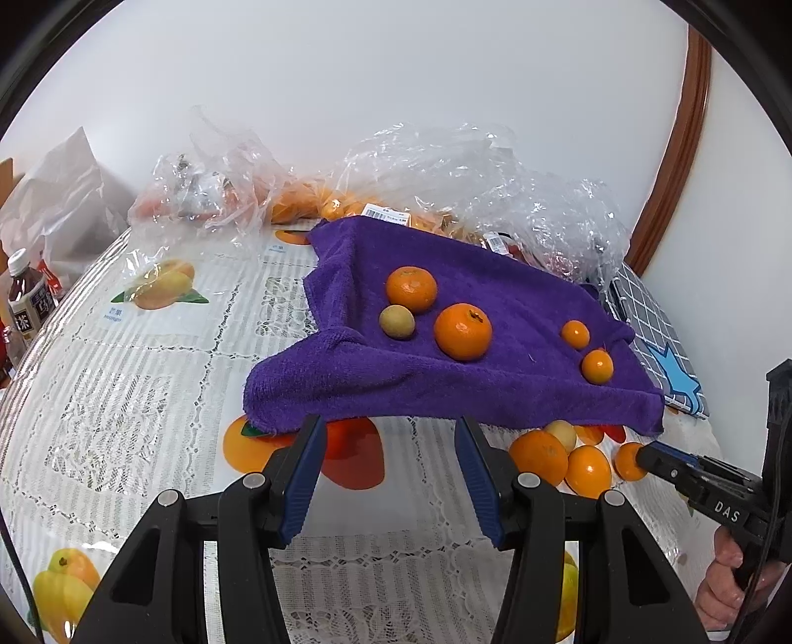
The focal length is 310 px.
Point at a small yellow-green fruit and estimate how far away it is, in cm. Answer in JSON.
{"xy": [397, 320], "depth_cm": 21.2}
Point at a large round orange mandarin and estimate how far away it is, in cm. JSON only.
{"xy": [463, 329], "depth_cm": 20.6}
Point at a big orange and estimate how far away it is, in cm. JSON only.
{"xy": [411, 287], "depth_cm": 23.6}
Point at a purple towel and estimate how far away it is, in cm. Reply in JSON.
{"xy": [347, 370], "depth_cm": 15.0}
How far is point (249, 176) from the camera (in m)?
0.250
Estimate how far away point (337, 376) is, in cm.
14.9
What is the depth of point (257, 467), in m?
0.127
